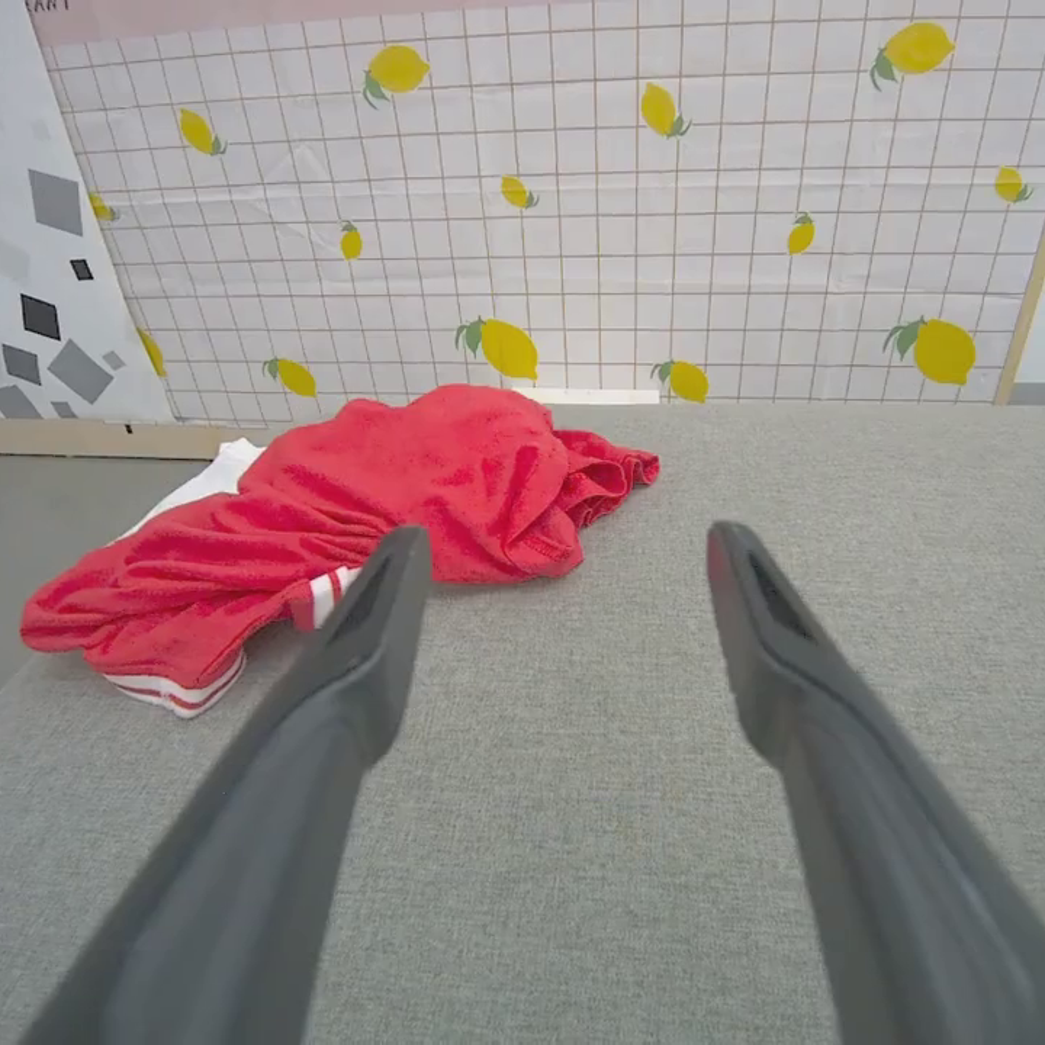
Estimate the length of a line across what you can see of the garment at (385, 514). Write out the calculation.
Real span ≈ 28.6 cm
Edge pixels: (36, 648), (596, 434)
Apparent span = √((596 - 36)² + (648 - 434)²) = 599 px
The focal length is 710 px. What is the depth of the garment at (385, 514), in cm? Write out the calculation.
Distance = focal length · real span / apparent span = 710 · 28.6 / 599 = 33.9 cm
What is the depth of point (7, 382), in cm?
114.5
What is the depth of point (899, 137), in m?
0.788
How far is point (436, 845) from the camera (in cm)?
22.9
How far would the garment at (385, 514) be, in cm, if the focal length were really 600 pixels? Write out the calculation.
Distance = focal length · real span / apparent span = 600 · 28.6 / 599 = 28.6 cm
